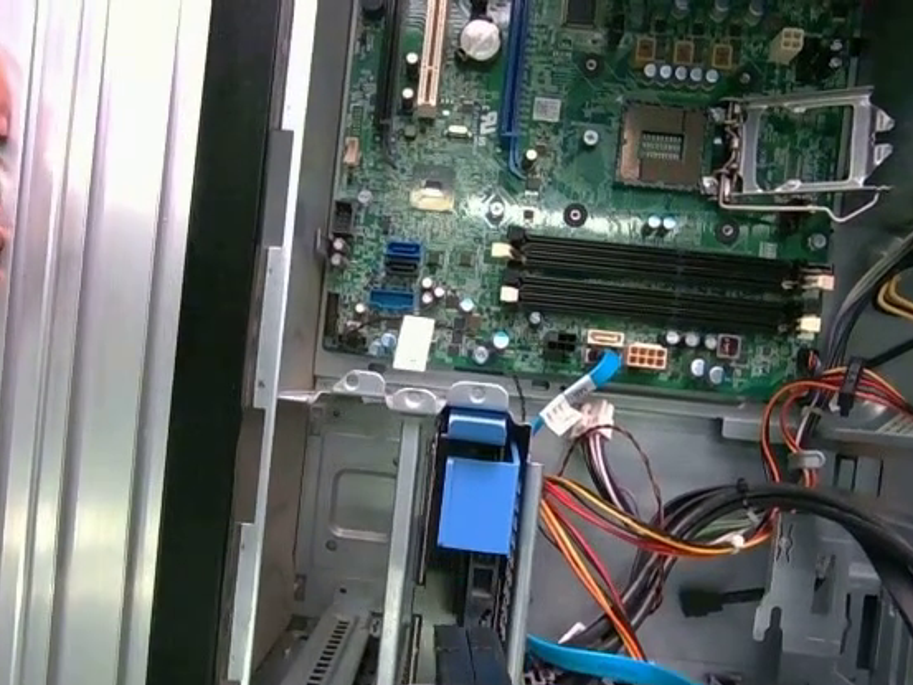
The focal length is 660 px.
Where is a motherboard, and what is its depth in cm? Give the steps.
Position in the image: (578, 180)
Edges: (339, 159), (839, 203)
Apparent size = √((839 − 339)² + (203 − 159)²) = 502 px
True size ≈ 24.6 cm
Distance = focal length × true size ÷ apparent size = 660 × 24.6 ÷ 502 = 32.3 cm
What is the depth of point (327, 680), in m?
0.26
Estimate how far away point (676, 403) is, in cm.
33.8
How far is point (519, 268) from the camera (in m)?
0.32
